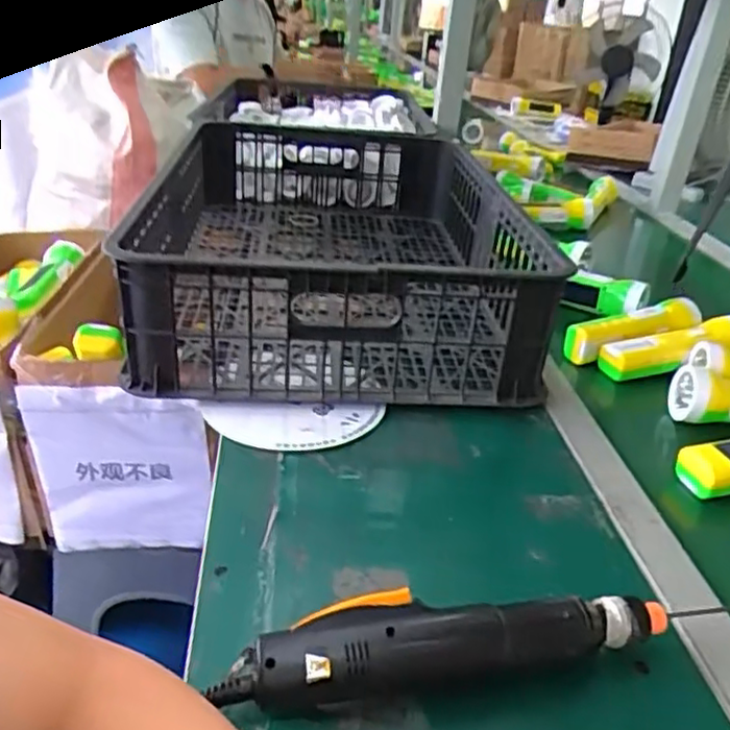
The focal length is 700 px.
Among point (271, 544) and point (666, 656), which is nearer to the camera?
point (666, 656)

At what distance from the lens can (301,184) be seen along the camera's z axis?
1.11m

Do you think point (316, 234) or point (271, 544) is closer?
point (271, 544)

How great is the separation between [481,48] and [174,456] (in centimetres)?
183.8

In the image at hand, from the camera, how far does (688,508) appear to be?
574 millimetres

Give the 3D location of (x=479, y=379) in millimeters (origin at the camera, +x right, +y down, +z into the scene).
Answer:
(113, 14, 689)

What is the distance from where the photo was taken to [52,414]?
0.70 metres

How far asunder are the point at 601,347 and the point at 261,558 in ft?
1.45

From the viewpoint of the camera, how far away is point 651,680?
40.8 centimetres

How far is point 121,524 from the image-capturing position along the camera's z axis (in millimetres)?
769

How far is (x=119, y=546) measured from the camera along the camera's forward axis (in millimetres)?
780

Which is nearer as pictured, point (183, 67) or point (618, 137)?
point (618, 137)

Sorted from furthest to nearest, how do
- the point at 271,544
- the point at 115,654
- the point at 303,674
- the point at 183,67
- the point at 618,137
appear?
the point at 183,67 > the point at 618,137 > the point at 271,544 > the point at 303,674 > the point at 115,654

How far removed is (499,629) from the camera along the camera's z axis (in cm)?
39.0

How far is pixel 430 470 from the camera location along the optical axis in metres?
0.56

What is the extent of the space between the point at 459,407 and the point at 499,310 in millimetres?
186

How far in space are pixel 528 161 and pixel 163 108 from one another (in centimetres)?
73.9

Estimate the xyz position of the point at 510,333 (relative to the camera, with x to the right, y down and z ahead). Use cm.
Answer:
(13.5, -2.9, 64.6)

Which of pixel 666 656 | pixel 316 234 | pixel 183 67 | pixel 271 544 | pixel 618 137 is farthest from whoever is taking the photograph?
pixel 183 67

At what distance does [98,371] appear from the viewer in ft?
2.25

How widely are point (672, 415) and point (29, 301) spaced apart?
71.4 centimetres

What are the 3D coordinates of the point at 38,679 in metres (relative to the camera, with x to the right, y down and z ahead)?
(-0.135, 0.130, 0.289)

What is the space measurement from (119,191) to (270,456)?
0.74 meters
